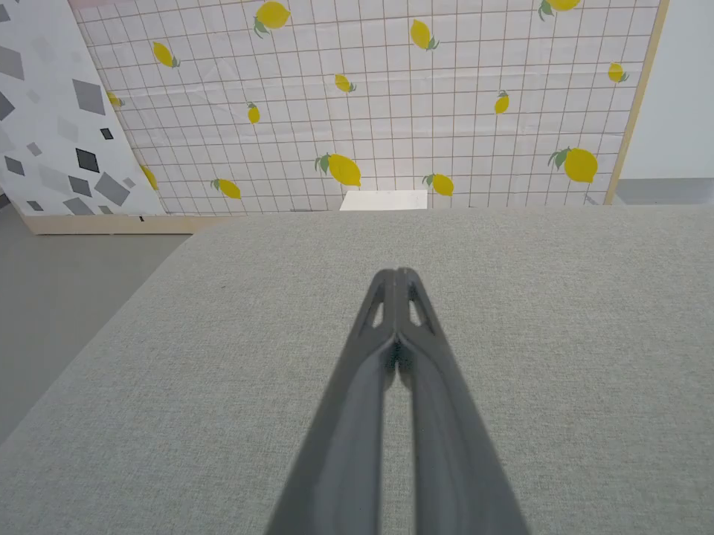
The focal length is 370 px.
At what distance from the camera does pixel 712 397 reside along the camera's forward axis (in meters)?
0.22

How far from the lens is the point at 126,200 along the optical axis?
115.5 centimetres

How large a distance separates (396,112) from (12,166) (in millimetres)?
1187

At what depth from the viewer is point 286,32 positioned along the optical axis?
0.78m

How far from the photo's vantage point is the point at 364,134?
90.2 centimetres

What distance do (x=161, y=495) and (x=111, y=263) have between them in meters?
1.13

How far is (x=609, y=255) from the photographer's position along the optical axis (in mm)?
337

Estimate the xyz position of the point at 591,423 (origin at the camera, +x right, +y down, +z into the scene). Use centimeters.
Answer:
(14.6, 9.8, 21.9)

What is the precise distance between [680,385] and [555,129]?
0.76 meters

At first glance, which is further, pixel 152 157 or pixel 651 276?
pixel 152 157

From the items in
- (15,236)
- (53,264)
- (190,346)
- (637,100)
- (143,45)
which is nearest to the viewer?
(190,346)

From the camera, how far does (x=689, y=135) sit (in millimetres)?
922

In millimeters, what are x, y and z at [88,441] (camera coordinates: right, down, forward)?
(-189, 122, 265)

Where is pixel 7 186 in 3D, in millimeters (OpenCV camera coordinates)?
(-1126, -263, 1191)

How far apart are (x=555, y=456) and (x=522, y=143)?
32.04 inches

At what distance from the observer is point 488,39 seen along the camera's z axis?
2.396ft

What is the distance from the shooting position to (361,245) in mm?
411

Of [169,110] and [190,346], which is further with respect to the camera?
[169,110]

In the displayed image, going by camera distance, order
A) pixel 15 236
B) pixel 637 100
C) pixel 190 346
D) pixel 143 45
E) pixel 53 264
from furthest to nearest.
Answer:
pixel 15 236
pixel 53 264
pixel 143 45
pixel 637 100
pixel 190 346

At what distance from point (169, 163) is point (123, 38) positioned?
31.6 cm

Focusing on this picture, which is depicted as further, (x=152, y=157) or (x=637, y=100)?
(x=152, y=157)

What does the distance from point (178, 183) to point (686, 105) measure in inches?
56.30

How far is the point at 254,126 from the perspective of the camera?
0.94 meters
